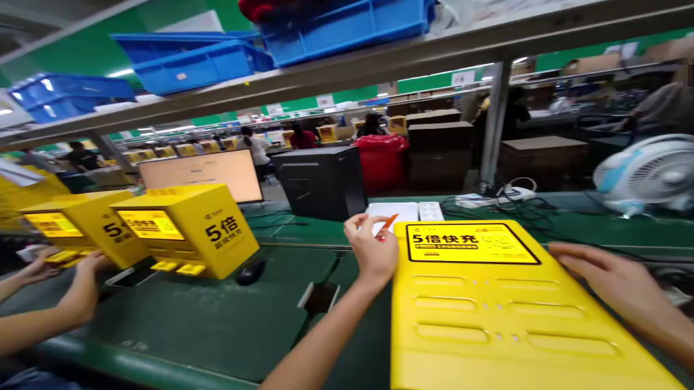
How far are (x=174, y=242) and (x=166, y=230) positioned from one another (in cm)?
5.2

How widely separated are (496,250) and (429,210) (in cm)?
48.0

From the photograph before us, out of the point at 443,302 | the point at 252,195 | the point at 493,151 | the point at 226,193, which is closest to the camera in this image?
the point at 443,302

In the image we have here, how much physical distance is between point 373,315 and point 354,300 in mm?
73

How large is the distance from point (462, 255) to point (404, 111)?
13.548 ft

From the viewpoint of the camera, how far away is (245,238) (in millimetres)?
714

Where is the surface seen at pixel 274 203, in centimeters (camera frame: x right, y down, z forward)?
(-40.2, 5.7, 121.3)

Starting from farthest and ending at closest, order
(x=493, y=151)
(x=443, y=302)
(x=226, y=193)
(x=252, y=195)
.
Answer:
(x=252, y=195)
(x=493, y=151)
(x=226, y=193)
(x=443, y=302)

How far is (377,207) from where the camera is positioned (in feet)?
3.190

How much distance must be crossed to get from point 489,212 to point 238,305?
85.8 cm

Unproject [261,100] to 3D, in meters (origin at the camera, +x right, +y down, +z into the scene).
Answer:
(-0.434, -0.639, 1.095)

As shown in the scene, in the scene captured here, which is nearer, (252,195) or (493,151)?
(493,151)

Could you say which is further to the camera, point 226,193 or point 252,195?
point 252,195

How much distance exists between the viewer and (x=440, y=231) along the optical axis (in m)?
0.427

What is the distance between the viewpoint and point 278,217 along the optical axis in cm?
98.1

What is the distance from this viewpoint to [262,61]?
617mm

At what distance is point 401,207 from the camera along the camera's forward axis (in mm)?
929

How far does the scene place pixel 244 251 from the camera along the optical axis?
2.315 feet

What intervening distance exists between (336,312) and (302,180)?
629 mm

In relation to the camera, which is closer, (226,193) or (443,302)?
(443,302)

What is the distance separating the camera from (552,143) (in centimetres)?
205.2

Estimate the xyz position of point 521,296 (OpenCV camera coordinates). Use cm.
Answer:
(21.5, 16.5, 27.4)

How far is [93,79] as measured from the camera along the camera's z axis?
0.858 meters
